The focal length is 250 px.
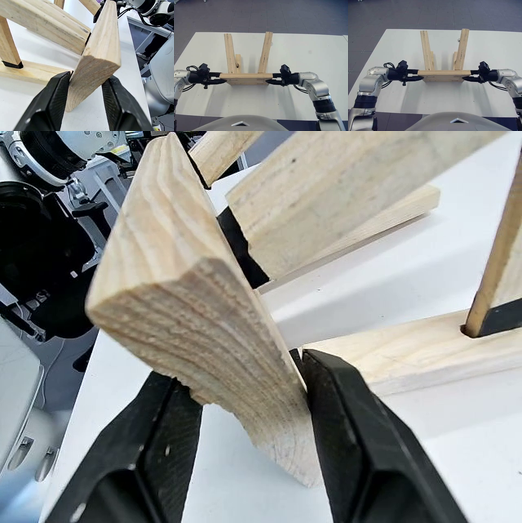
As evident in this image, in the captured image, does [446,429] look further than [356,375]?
Yes

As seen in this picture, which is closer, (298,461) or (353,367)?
(353,367)

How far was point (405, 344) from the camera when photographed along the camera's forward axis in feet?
0.418

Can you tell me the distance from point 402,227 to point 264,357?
0.853 feet

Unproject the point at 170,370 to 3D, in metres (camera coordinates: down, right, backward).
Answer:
(0.007, -0.022, -0.063)

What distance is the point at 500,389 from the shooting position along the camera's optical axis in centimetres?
12.8

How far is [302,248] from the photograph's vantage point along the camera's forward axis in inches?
2.62

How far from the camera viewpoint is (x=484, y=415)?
0.410 feet

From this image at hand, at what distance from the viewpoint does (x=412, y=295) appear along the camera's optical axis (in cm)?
19.3

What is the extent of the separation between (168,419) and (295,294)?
199 mm

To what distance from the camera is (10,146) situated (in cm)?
24.7

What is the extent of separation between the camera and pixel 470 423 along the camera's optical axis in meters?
0.125

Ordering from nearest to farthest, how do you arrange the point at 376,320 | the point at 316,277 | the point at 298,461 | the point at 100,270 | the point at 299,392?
the point at 100,270, the point at 299,392, the point at 298,461, the point at 376,320, the point at 316,277

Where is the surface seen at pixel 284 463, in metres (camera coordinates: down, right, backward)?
(0.051, 0.011, -0.106)

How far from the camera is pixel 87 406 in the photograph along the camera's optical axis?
241 millimetres

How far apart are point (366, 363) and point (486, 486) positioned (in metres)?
0.074

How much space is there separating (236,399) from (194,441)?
21 mm

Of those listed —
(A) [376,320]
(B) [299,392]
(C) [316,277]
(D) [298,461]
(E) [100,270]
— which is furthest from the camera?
(C) [316,277]

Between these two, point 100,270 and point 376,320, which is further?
point 376,320

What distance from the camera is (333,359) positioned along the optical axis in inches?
3.16

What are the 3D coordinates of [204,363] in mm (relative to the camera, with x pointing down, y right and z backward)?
(5, -14, -62)

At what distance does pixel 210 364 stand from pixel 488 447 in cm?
14.2

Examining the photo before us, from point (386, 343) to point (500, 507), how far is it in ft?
0.279
